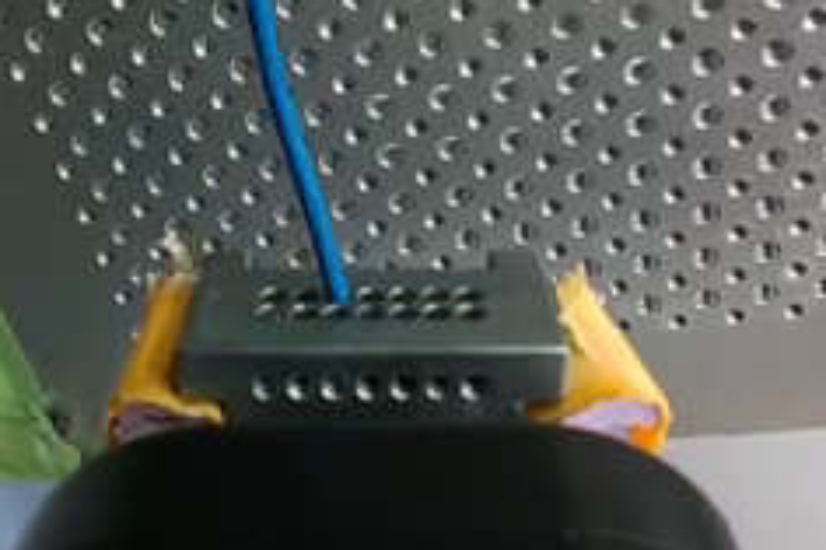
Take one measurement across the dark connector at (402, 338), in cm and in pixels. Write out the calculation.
Real span ≈ 3.9 cm
Endpoints: (183, 338), (561, 338)
Span in the image = 561 − 183 = 378 px
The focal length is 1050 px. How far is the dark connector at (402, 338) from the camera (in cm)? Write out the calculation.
Distance from the camera = focal length × real span / span in the image = 1050 × 3.9 / 378 = 10.8 cm
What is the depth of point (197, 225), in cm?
37.1
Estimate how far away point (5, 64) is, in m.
0.33
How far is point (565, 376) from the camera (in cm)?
10.7
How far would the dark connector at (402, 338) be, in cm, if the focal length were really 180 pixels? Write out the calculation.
Distance from the camera = focal length × real span / span in the image = 180 × 3.9 / 378 = 1.9 cm
